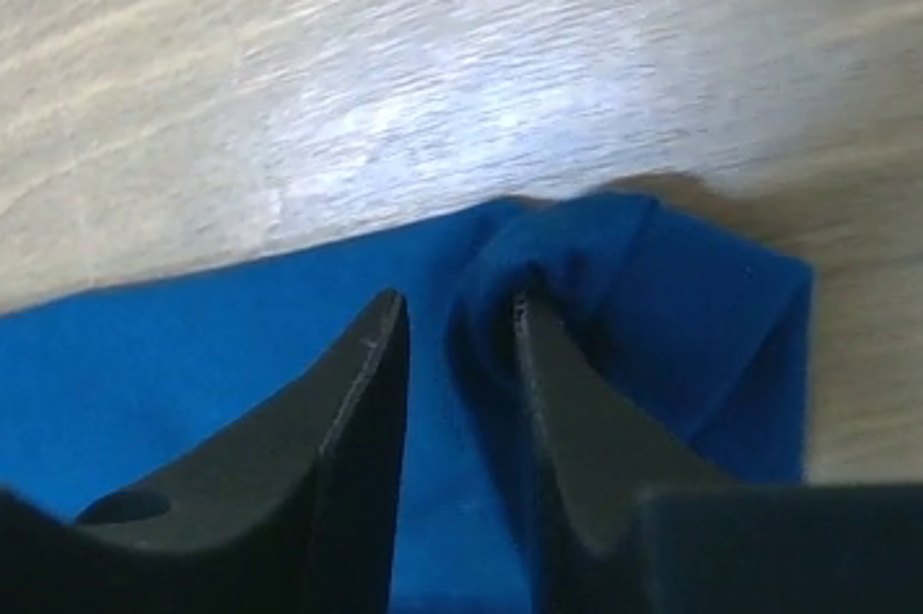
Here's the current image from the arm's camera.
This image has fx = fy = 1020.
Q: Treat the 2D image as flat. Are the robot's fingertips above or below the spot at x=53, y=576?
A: Above
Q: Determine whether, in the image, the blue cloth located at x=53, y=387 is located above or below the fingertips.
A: Below
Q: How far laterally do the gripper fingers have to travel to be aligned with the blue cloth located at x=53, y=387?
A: Left by 9 cm
